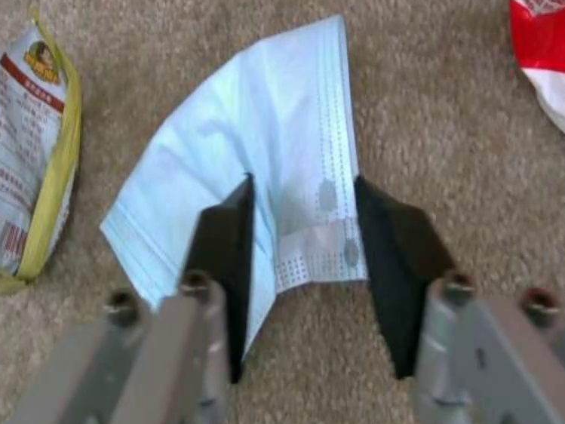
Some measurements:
Operator: What's the 3D distance the surface at <244, 175> to the surface at <525, 72>?
Robot: 123 millimetres
Operator: Which has the lower depth value, the surface at <423, 344> or the surface at <314, 141>?
Robot: the surface at <423, 344>
Operator: What margin of depth does the surface at <468, 117> have over the surface at <94, 376>?
Robot: 97 millimetres
Operator: Is the surface at <65, 149> out past 400 millimetres from the camera? (Y/N)
Robot: N
